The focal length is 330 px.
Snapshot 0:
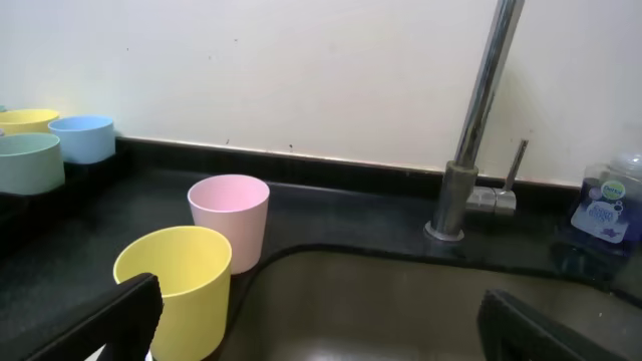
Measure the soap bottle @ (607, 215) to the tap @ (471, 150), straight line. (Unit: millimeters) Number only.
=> 214
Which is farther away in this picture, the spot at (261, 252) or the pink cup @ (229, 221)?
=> spot at (261, 252)
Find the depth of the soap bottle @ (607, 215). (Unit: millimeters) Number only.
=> 424
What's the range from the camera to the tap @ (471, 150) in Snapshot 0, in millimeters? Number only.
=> 386
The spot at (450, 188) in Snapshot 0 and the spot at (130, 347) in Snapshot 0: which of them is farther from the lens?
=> spot at (450, 188) in Snapshot 0
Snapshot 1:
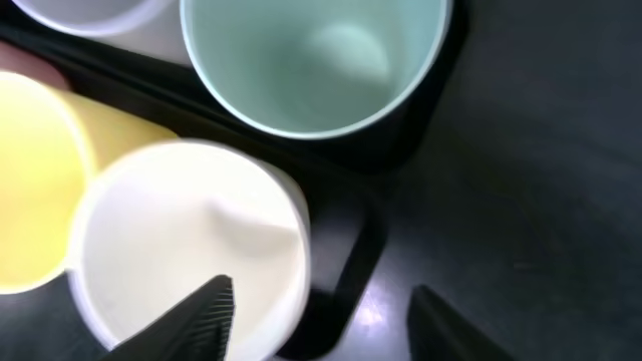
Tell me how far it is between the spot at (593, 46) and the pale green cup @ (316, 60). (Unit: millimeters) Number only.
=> 129
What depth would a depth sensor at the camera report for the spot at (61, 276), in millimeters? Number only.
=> 202
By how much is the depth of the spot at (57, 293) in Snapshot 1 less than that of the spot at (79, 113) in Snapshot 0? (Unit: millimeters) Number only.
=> 317
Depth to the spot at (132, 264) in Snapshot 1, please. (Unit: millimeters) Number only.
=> 110
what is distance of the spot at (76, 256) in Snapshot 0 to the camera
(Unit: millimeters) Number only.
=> 341
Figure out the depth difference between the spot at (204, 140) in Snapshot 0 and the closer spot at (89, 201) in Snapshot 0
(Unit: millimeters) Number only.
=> 83
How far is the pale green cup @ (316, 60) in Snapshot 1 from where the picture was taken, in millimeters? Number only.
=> 165
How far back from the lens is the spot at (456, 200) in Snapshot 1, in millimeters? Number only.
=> 163
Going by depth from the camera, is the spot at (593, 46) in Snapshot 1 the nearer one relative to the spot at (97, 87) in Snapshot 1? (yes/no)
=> Yes
